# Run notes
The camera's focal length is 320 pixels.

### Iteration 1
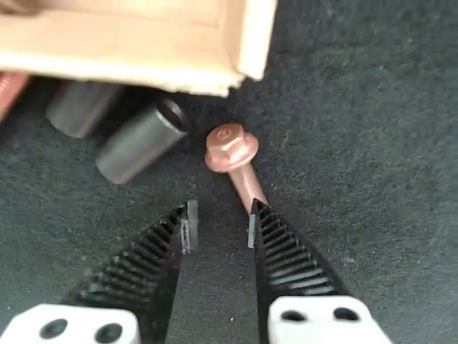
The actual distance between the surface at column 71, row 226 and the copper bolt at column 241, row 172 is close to 0.088 metres.
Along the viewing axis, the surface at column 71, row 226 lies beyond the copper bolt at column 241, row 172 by 0.026 metres.
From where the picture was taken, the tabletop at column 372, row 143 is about 0.124 metres away.

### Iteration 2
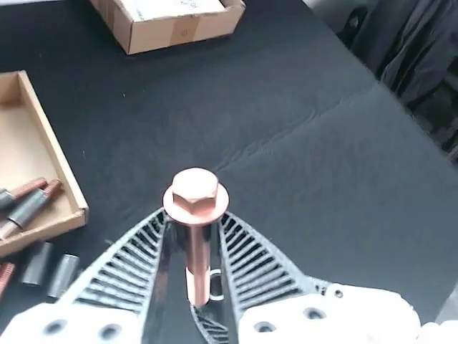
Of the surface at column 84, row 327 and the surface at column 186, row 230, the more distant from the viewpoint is the surface at column 186, row 230.

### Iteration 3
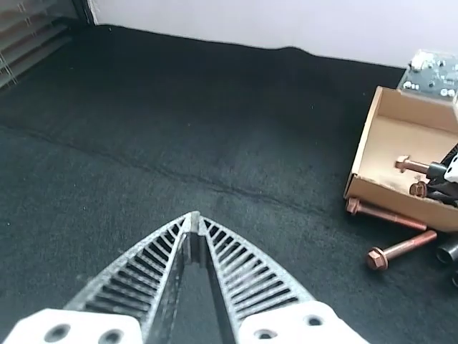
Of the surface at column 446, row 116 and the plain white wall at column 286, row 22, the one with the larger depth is the plain white wall at column 286, row 22.
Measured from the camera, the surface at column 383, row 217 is 0.327 metres away.
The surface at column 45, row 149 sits 0.401 metres from the camera.
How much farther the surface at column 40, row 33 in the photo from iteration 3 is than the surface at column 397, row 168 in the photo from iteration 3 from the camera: 0.215 metres.
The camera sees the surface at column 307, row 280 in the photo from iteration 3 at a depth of 0.294 metres.
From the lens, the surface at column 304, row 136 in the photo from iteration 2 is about 0.485 metres away.
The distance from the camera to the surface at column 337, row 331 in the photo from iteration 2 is 0.070 metres.
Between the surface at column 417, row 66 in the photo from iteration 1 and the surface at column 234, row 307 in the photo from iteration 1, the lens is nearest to the surface at column 417, row 66 in the photo from iteration 1.
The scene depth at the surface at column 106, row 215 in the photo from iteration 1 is 0.152 metres.
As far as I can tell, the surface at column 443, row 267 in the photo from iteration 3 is 0.303 metres from the camera.
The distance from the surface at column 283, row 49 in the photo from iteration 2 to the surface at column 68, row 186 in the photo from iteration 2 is 0.446 metres.
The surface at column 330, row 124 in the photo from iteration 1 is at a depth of 0.122 metres.
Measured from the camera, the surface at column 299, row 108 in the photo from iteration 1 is 0.119 metres away.
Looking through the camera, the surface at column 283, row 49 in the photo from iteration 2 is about 0.583 metres away.
